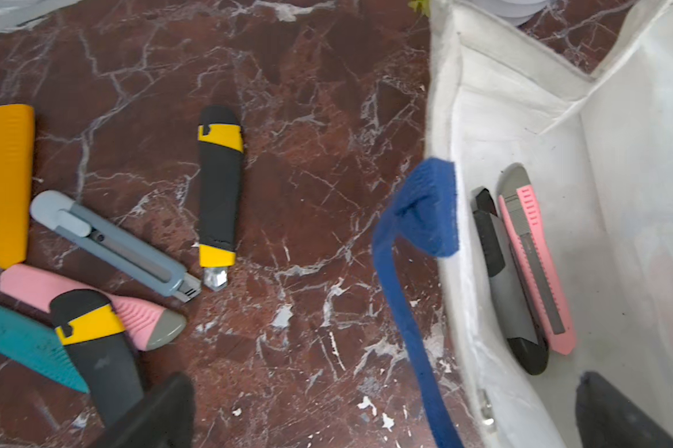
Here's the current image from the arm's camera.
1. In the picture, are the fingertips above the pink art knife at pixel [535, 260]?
No
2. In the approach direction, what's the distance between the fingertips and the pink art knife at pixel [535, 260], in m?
About 0.225 m
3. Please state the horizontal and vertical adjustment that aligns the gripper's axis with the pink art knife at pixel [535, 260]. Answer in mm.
Right 137 mm, then down 139 mm
